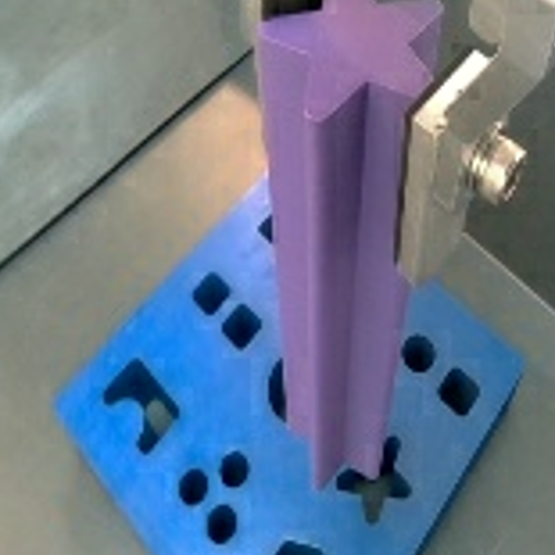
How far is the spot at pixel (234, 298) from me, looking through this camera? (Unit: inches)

roughly 16.0 in

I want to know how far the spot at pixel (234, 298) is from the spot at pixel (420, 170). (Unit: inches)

roughly 11.9 in

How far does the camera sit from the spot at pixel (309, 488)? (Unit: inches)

roughly 13.3 in

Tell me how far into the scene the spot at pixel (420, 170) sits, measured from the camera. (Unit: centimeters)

roughly 11.2 cm

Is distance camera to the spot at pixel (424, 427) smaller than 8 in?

no

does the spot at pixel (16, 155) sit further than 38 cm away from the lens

yes

